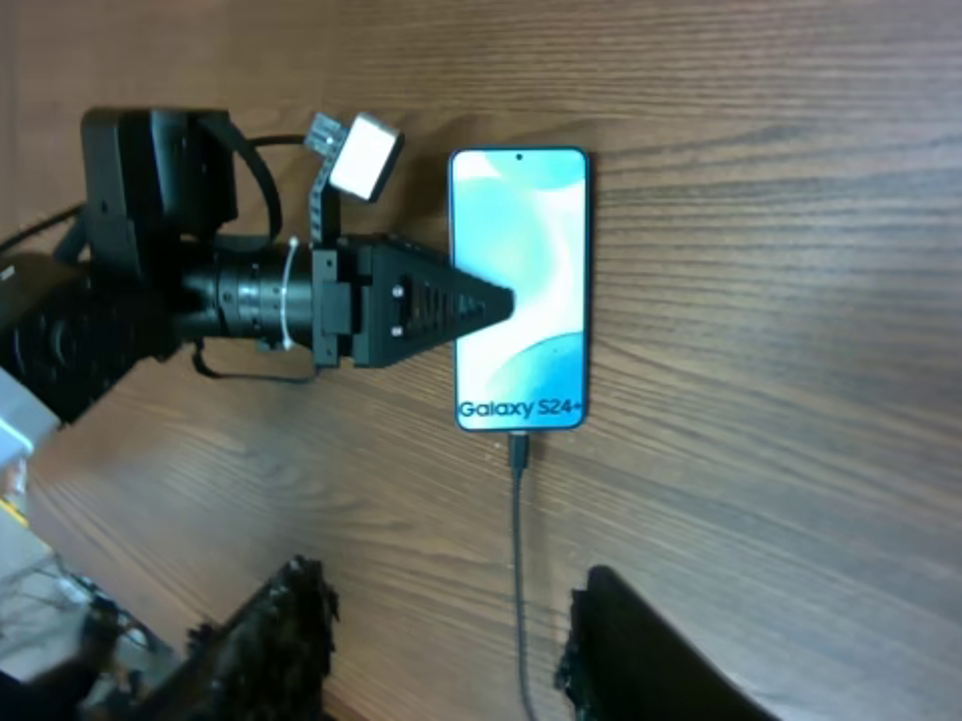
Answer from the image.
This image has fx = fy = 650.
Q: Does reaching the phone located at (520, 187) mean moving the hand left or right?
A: right
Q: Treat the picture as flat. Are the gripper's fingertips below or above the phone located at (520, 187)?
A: below
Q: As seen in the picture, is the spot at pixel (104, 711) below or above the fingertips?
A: below
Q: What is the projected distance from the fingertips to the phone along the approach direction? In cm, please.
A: roughly 29.6 centimetres
